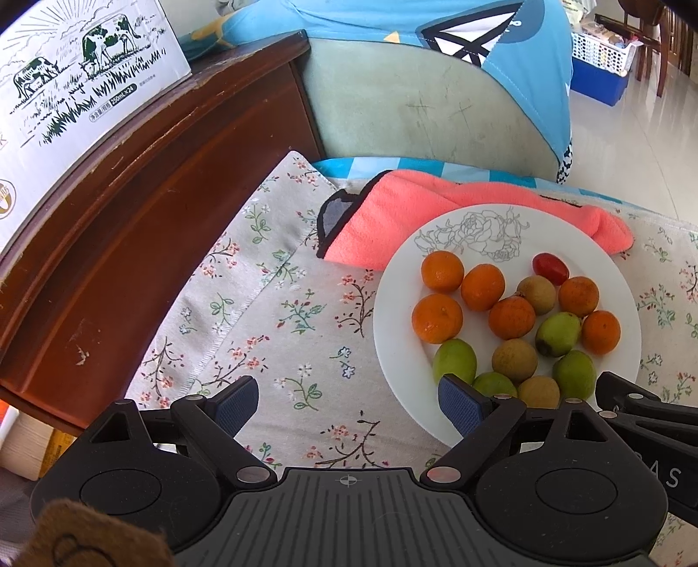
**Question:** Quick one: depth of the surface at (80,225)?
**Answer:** 16.3 cm or so.

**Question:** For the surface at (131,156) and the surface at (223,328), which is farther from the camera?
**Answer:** The surface at (223,328).

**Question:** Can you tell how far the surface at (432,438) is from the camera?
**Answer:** It's roughly 18.8 cm from the lens.

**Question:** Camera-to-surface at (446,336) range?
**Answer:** Looks like 19.9 cm.

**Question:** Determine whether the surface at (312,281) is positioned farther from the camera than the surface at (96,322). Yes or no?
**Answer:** Yes.

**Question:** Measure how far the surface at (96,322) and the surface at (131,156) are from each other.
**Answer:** Estimated: 13.3 cm.

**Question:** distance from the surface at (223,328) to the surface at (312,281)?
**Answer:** It's about 9.1 cm.

